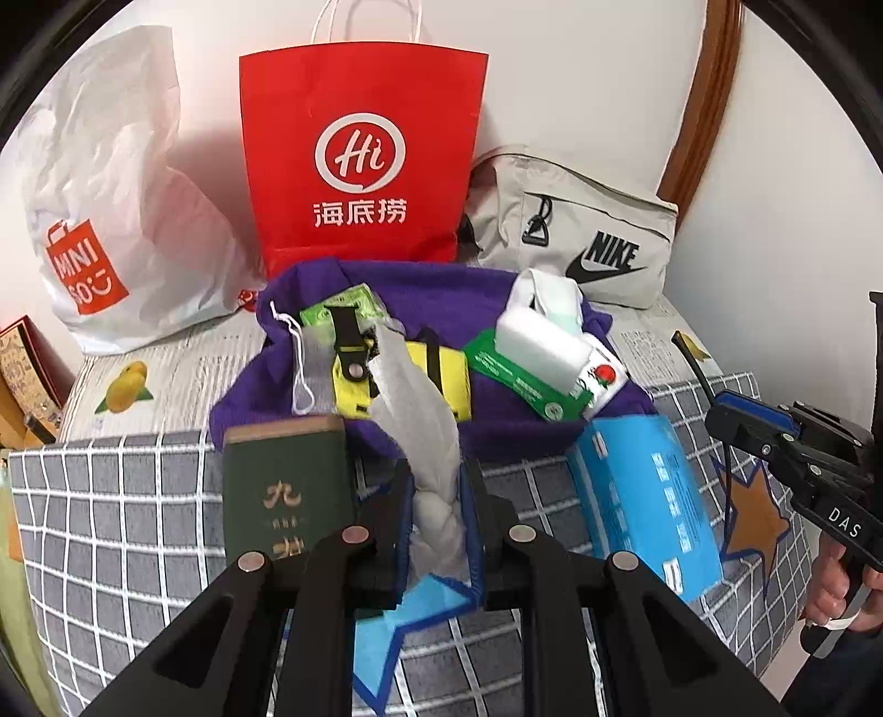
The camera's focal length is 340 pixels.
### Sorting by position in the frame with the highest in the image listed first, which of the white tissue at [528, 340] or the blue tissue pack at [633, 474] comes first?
The white tissue.

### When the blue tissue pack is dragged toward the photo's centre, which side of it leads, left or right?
Left.

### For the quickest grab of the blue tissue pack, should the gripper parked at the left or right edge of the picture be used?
Right.

